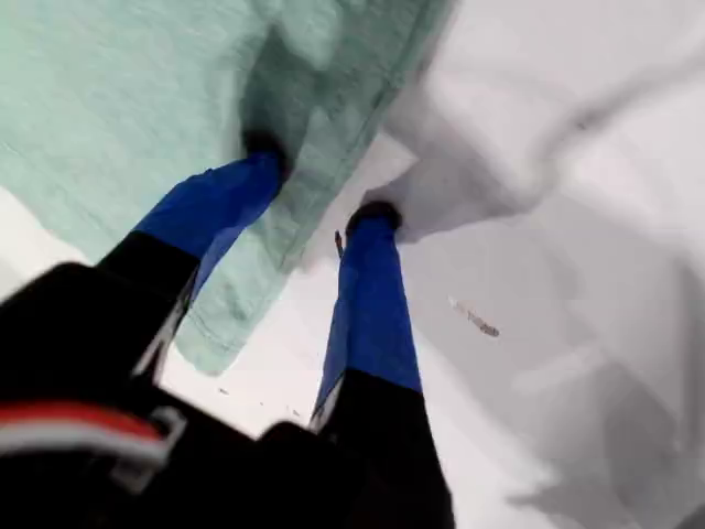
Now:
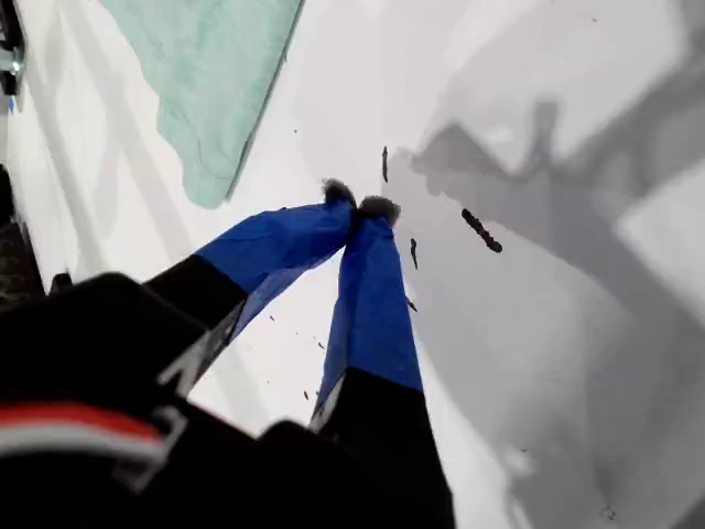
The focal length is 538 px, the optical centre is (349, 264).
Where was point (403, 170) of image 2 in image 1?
[413, 287]
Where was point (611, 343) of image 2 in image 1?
[647, 406]
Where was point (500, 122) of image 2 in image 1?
[523, 257]
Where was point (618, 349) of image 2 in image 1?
[654, 410]
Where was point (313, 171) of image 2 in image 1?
[298, 285]
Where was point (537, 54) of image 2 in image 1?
[558, 208]
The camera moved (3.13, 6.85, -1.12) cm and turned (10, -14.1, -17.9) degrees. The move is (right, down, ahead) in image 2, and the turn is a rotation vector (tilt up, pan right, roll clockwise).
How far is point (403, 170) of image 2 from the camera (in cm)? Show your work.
Match in image 1: (413, 287)
Lens distortion: small
Corrected for the turn = (413, 287) rotated by (-10, 14.1, 17.9) degrees = (529, 428)
Parallax in y = 428 - 170 = 258 px
Pixels from centre = 428 - 264 = 164 px
Depth = (focal length × move down - pixels from centre × move ahead) / parallax = (538 × 6.85 - 164 × (-1.12)) / 258 = (3685.3 - (-183.68)) / 258 = 3868.98 / 258 = 15.0 cm
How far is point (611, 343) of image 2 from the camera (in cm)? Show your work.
Match in image 1: (647, 406)
Lens distortion: small
Corrected for the turn = (647, 406) rotated by (-10, 14.1, 17.9) degrees = (792, 688)
Parallax in y = 688 - 343 = 345 px
Pixels from centre = 688 - 264 = 424 px
Depth = (focal length × move down - pixels from centre × move ahead) / parallax = (538 × 6.85 - 424 × (-1.12)) / 345 = (3685.3 - (-474.88)) / 345 = 4160.18 / 345 = 12.1 cm
